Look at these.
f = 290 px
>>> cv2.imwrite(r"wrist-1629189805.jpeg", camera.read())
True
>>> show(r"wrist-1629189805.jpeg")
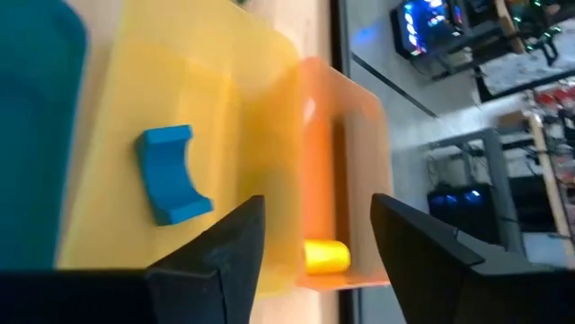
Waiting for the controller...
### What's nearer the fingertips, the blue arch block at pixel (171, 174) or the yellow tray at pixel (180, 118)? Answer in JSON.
{"value": "blue arch block"}

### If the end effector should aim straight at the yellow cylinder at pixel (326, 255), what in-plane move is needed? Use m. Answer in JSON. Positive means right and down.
{"right_m": 0.024, "down_m": 0.112}

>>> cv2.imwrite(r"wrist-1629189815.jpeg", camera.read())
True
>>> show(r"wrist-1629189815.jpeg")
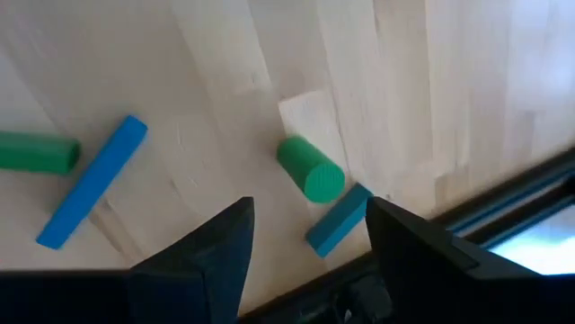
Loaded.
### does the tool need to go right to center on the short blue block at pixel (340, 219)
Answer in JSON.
{"value": true}

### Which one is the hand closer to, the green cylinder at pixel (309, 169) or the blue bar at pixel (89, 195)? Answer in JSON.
{"value": "green cylinder"}

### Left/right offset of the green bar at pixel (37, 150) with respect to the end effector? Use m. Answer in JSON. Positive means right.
{"right_m": -0.152}

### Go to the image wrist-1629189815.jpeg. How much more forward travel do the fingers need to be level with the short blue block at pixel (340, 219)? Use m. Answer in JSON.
{"value_m": 0.133}

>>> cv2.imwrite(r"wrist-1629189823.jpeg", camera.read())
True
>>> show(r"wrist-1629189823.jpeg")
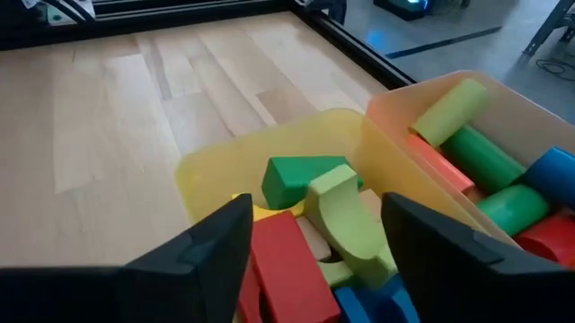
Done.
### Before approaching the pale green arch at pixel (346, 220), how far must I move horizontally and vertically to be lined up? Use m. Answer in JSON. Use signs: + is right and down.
{"right_m": 0.023, "down_m": 0.034}

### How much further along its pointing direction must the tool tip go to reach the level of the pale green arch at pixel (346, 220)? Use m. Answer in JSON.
{"value_m": 0.048}

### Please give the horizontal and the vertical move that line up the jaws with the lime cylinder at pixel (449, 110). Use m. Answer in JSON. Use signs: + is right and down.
{"right_m": 0.120, "down_m": -0.012}

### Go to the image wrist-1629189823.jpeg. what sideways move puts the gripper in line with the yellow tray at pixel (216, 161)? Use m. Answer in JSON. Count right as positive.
{"right_m": -0.052}

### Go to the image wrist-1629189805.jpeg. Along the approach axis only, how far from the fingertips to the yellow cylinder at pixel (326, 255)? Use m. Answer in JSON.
{"value_m": 0.118}

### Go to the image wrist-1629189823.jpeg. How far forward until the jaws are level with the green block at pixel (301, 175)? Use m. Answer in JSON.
{"value_m": 0.073}

